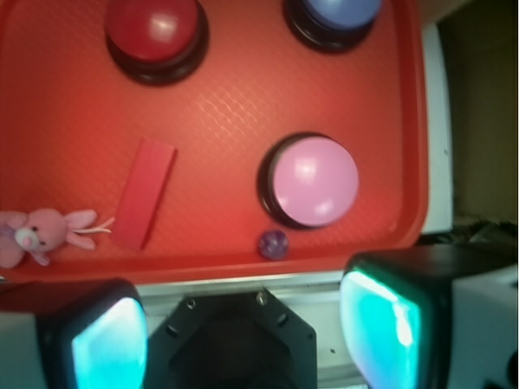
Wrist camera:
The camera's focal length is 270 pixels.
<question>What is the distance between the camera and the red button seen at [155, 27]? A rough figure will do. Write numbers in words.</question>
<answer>Nineteen centimetres</answer>
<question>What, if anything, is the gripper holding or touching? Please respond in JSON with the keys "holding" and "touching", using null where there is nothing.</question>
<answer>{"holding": null, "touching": null}</answer>
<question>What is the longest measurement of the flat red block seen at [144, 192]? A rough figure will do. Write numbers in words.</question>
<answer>Nine centimetres</answer>
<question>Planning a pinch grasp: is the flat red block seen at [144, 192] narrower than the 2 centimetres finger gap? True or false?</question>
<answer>False</answer>
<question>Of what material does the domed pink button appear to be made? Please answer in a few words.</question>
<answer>Smooth, glossy plastic</answer>
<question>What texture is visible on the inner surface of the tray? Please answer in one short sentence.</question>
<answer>The surface of the tray has a fine, repeating, raised lattice-like texture.</answer>
